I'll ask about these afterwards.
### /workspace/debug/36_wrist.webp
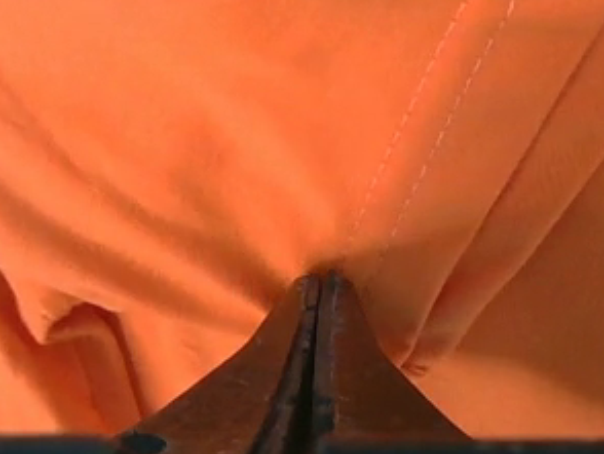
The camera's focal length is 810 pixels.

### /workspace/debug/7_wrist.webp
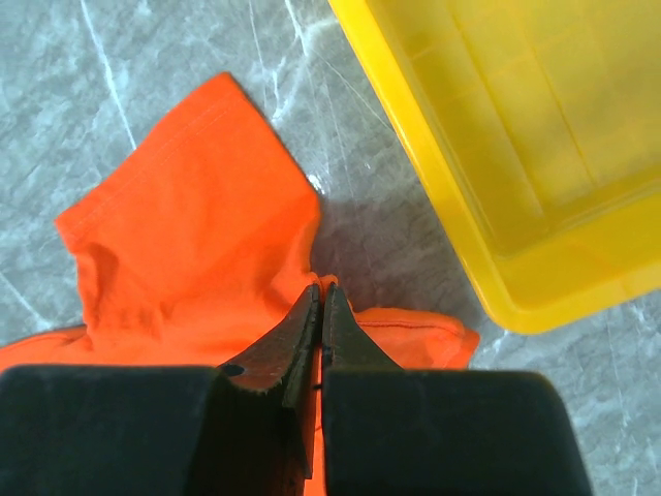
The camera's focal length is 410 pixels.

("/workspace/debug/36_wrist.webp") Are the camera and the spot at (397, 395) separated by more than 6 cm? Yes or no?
yes
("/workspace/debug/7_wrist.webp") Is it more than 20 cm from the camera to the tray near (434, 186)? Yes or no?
no
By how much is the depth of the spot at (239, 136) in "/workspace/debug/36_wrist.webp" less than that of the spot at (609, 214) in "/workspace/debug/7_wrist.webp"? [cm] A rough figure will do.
6
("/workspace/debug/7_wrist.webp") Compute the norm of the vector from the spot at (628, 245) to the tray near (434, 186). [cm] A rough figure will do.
9
